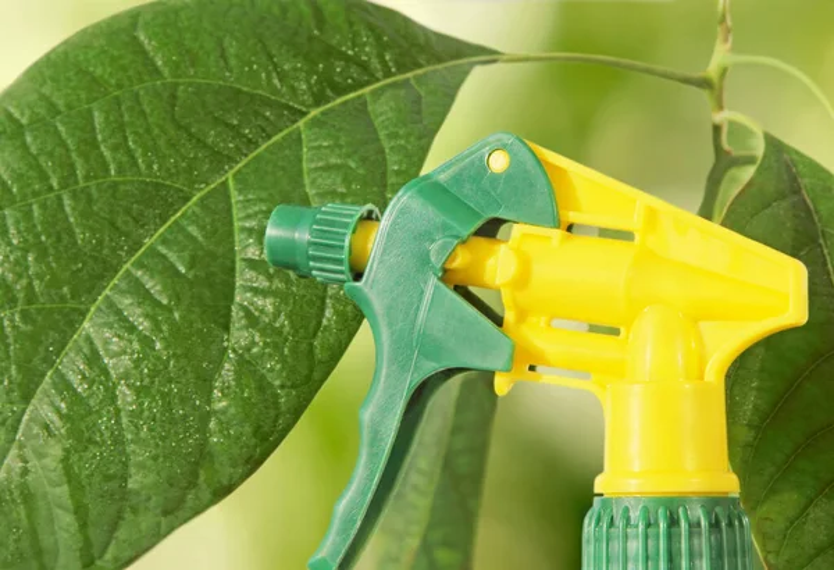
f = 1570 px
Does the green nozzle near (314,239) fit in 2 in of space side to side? Yes
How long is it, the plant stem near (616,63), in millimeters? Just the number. 55
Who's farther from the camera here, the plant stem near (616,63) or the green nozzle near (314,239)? plant stem
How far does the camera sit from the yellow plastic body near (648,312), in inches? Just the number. 13
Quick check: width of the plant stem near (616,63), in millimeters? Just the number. 2
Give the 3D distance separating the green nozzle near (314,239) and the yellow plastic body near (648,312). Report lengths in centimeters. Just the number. 7
